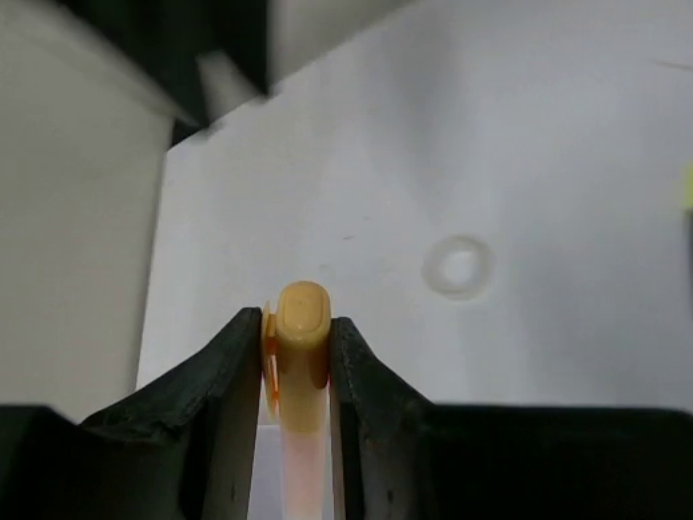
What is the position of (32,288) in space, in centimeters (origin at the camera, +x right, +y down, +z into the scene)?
(-36.2, 3.2, 58.2)

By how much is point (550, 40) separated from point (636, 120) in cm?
11.5

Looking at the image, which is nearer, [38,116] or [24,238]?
[24,238]

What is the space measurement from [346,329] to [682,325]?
0.295m

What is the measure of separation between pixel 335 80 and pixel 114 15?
0.430 meters

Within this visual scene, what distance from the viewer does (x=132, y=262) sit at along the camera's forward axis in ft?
2.351

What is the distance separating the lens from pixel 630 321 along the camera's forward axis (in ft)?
1.160

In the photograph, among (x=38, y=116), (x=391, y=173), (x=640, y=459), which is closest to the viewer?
(x=640, y=459)

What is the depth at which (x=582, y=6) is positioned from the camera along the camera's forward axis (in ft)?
1.500

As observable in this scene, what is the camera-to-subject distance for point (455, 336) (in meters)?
0.422

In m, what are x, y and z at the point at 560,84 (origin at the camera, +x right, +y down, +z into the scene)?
(0.176, -0.144, 0.444)

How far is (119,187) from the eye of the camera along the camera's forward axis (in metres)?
0.735

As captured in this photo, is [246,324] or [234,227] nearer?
[246,324]

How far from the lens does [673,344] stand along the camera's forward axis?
1.101ft

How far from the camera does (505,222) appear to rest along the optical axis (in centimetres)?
43.1

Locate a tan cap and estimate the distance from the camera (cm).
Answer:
(301, 345), 13.1 cm

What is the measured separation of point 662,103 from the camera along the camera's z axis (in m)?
0.390

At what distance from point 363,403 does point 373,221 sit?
0.432 m
